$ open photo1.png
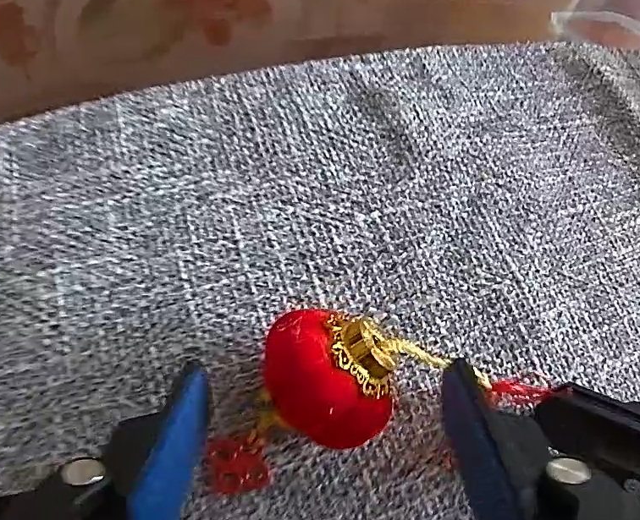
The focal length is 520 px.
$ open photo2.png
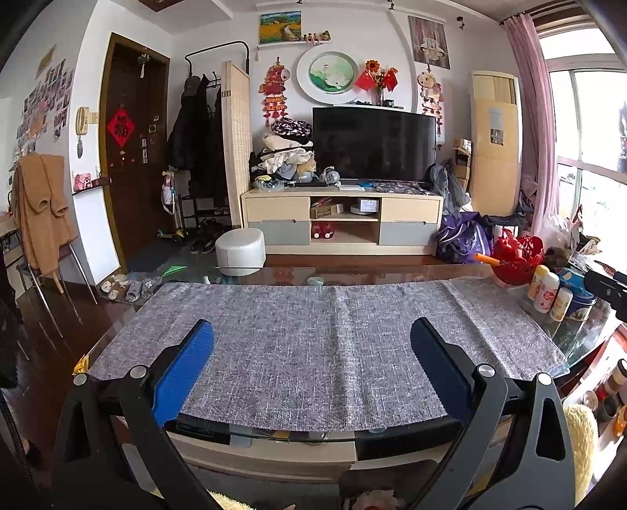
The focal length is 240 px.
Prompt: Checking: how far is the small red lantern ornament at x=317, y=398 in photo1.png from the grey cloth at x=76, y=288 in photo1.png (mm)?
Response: 81

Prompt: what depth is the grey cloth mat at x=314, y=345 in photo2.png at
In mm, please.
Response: 429

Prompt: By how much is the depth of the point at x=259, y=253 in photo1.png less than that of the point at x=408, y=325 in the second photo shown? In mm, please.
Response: 310

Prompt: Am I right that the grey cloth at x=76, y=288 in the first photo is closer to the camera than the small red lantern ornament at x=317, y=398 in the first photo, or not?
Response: no

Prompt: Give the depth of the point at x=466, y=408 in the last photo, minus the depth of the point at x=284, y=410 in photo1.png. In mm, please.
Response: -59

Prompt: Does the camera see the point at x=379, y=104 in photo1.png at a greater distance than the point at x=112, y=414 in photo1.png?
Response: yes

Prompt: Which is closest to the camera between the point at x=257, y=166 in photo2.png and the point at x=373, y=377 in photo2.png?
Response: point at x=373, y=377 in photo2.png

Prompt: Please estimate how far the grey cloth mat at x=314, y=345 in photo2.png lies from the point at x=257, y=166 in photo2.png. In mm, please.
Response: 1700

